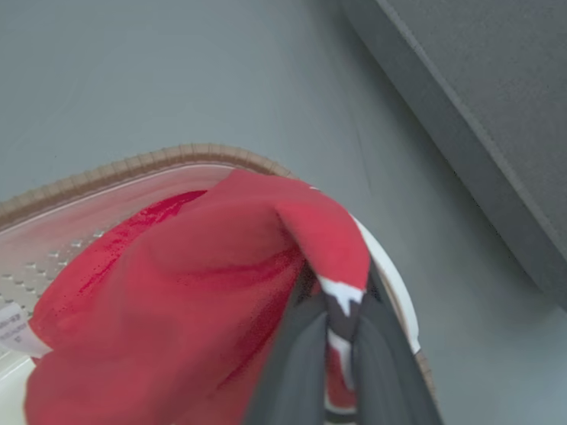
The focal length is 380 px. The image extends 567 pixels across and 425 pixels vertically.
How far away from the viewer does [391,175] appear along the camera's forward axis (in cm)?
44.8

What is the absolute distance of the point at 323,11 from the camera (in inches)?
20.96

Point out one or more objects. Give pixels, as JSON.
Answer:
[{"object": "basket", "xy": [51, 188]}]

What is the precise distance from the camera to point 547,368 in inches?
14.92

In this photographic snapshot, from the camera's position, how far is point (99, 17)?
45.8 cm

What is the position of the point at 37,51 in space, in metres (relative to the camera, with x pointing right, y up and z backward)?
(-0.254, 0.168, -0.427)

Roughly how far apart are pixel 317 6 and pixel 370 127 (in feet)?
0.672

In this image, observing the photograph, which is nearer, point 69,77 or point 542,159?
point 542,159

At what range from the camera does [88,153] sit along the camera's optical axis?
15.56 inches

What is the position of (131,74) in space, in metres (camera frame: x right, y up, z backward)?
(-0.163, 0.151, -0.437)

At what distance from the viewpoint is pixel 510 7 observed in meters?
0.247

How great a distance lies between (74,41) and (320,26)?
0.297 m

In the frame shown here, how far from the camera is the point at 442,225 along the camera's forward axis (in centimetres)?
43.4

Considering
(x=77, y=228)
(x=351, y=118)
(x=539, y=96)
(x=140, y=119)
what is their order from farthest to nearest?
(x=351, y=118), (x=140, y=119), (x=539, y=96), (x=77, y=228)

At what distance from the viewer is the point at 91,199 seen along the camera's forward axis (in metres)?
0.220

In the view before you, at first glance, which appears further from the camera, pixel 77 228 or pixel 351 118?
pixel 351 118

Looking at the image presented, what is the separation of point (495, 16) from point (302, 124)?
0.788 ft

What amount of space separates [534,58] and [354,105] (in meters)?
0.252
